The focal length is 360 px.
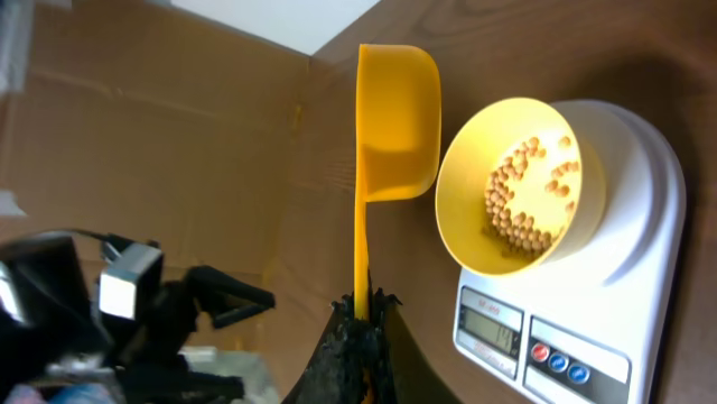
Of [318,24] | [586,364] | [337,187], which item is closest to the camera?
[586,364]

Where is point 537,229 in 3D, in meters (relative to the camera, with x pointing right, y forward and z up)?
(0.128, 0.254, -0.021)

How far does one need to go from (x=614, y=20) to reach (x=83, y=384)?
1.629 feet

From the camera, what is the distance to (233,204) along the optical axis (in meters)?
0.937

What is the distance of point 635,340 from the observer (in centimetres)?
20.9

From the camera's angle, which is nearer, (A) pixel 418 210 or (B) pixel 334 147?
(A) pixel 418 210

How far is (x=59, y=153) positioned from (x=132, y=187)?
155mm

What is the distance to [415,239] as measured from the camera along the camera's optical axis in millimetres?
443

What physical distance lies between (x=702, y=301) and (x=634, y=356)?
0.048 m

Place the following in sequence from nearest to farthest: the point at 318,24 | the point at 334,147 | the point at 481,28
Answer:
1. the point at 481,28
2. the point at 334,147
3. the point at 318,24

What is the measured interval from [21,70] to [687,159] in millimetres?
1059

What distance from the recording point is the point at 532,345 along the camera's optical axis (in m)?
0.267

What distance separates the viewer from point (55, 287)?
0.288 m

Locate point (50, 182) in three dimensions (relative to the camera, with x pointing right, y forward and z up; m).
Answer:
(-0.658, 0.780, 0.038)

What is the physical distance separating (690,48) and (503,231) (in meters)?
0.162

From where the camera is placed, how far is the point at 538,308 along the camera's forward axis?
265 mm

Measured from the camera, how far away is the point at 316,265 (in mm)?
700

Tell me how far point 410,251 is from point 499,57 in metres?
0.237

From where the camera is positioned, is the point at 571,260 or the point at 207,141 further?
the point at 207,141

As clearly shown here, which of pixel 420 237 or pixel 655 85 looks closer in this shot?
pixel 655 85

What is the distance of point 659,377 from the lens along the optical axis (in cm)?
21.3

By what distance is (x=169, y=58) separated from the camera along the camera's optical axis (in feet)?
2.781

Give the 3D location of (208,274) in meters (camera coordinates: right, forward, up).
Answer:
(-0.140, 0.347, -0.071)
